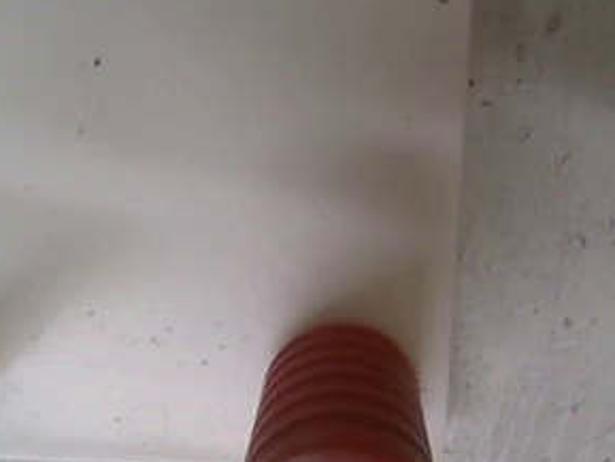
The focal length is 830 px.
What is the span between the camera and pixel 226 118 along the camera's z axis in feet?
0.530

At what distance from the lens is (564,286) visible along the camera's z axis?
168 mm

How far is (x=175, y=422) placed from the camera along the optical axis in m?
0.176

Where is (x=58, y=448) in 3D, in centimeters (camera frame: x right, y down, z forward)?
(-5.4, 4.7, 17.6)

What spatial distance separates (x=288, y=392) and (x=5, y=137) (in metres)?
0.077

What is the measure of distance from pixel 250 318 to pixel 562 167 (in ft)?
0.227

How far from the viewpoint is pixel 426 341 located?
0.165 m

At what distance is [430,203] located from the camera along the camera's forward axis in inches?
6.42

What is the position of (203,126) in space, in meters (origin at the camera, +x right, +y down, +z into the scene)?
(-0.020, -0.020, 0.162)

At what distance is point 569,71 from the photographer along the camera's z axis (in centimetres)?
15.8

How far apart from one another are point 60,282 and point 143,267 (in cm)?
1.8

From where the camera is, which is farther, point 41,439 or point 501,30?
point 41,439

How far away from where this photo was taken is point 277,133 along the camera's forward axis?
162mm

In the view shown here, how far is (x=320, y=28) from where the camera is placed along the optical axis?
15.8cm

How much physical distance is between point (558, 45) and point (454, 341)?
2.45 inches

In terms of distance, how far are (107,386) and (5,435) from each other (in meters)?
0.025

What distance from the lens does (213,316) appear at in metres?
0.171

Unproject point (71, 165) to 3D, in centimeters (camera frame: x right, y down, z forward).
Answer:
(-4.7, -1.3, 16.5)

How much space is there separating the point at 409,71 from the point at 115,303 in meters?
0.075
